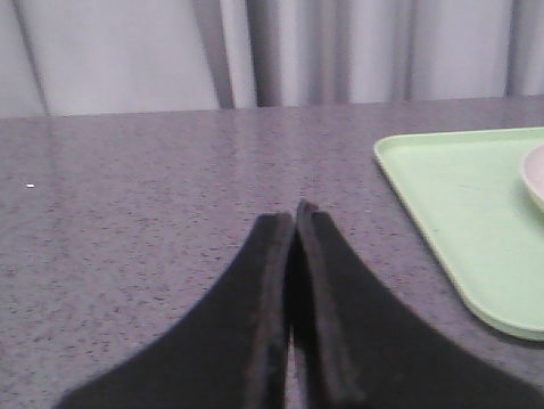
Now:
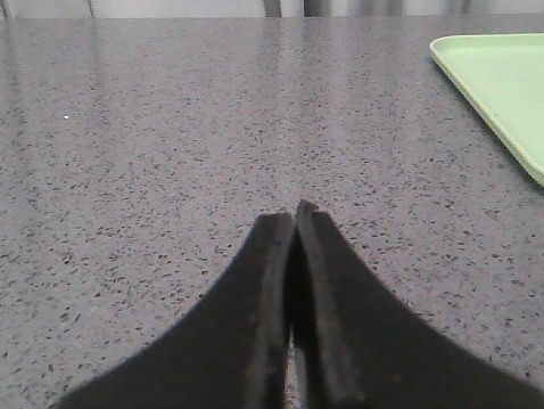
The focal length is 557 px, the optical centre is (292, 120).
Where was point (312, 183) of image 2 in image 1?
hidden
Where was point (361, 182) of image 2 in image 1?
hidden
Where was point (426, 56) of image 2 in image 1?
[371, 156]
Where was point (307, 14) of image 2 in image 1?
[260, 102]
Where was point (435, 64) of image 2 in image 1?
[379, 168]
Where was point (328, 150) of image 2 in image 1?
hidden
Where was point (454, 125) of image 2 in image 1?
[399, 243]
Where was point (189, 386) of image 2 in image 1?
on the gripper
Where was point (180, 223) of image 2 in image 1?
hidden
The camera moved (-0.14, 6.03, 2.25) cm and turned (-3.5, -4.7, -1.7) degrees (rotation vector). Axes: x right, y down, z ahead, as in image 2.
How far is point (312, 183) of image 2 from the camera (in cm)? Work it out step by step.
Match in image 1: hidden, so can't triangulate
Estimated depth: about 29.8 cm
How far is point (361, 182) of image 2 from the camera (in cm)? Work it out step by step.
Match in image 1: hidden, so can't triangulate
Estimated depth: about 29.8 cm
